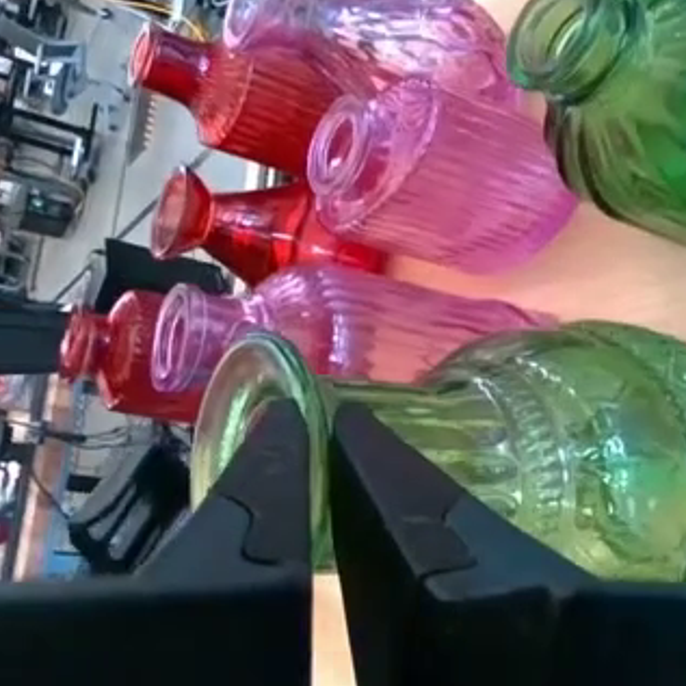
Is the pink vase @ (433, 180) too broad to fit between fingers with a 10 cm opening? True or false?
false

As the image shows it, is the pink vase @ (433, 180) left or right of the ribbed red vase @ (256, 98)?
right

